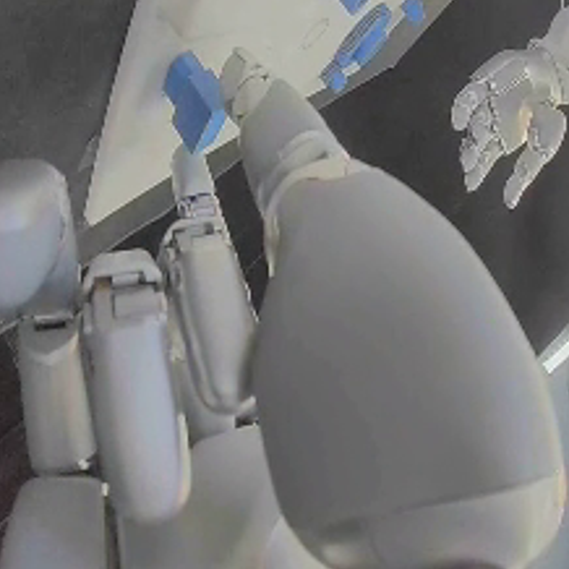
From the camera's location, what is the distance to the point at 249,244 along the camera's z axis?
36.80 inches

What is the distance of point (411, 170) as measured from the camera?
1.057 meters

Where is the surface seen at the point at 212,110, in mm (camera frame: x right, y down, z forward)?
(-25, -47, 111)

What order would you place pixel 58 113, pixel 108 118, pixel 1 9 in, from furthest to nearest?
1. pixel 108 118
2. pixel 58 113
3. pixel 1 9

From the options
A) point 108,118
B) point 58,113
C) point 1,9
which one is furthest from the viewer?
point 108,118

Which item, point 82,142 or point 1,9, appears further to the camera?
point 82,142

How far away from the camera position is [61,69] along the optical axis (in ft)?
0.267

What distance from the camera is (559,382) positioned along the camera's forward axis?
1953 millimetres

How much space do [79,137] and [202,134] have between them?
0.160ft

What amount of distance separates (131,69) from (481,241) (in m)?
1.205

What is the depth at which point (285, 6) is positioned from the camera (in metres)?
0.120

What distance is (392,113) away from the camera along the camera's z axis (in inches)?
40.08

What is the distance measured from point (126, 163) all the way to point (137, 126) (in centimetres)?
2.3

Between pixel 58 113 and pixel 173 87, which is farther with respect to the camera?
pixel 173 87

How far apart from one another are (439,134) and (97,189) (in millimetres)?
1090

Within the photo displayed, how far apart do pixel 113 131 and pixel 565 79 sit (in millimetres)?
392

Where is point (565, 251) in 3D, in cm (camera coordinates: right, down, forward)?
(99.0, -5.6, 100.2)

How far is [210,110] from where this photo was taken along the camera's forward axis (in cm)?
11.1

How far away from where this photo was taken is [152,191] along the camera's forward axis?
21.9 centimetres

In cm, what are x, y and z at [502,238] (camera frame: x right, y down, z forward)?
(74.0, -10.3, 105.0)

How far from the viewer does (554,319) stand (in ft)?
3.535

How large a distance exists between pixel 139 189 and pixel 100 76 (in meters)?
0.097

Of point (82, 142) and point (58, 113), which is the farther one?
point (82, 142)
